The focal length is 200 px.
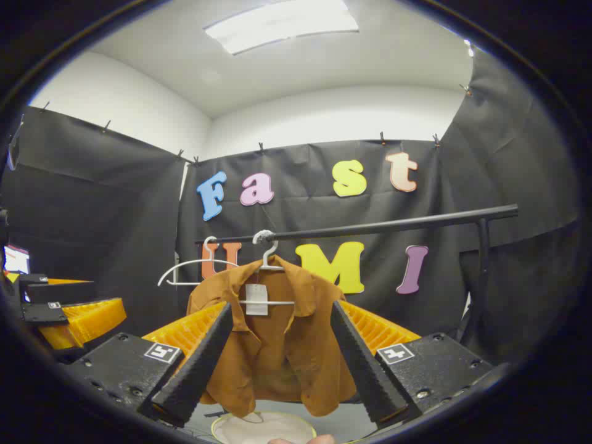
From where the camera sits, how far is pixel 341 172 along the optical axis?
1.082m

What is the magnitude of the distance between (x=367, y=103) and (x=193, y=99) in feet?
6.535

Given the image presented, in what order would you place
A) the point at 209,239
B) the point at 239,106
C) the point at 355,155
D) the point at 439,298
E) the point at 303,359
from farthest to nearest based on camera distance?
the point at 239,106 > the point at 355,155 > the point at 439,298 > the point at 209,239 > the point at 303,359

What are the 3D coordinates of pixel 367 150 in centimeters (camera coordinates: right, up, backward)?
(44.3, 49.7, -109.6)

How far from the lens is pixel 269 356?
1.225ft

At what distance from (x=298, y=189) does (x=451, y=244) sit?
0.946 meters

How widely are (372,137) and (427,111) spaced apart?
109.5 centimetres

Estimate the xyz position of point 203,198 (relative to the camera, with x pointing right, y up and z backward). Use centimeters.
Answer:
(-61.6, 18.4, -121.1)

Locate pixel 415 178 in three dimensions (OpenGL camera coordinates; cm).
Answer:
(70.2, 28.9, -97.9)

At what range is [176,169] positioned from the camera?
1.179m

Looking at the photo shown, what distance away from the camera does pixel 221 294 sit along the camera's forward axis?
39.4cm

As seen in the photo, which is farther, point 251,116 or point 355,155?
point 251,116

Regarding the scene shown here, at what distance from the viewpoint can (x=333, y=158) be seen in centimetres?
112.1

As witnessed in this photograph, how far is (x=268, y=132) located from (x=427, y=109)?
1.741 m

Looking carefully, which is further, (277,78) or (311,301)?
(277,78)

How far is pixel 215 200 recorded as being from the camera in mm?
1190

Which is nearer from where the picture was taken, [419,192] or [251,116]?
[419,192]

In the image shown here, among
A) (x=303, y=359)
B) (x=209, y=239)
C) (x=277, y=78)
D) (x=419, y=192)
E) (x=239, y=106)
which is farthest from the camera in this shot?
(x=239, y=106)

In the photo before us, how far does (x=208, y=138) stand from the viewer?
6.552 feet

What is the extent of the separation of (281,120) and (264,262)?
1844 millimetres

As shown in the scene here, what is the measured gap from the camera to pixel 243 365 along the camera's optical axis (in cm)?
34.2

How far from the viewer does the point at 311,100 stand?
1769 mm

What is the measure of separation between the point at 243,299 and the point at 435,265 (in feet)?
3.085
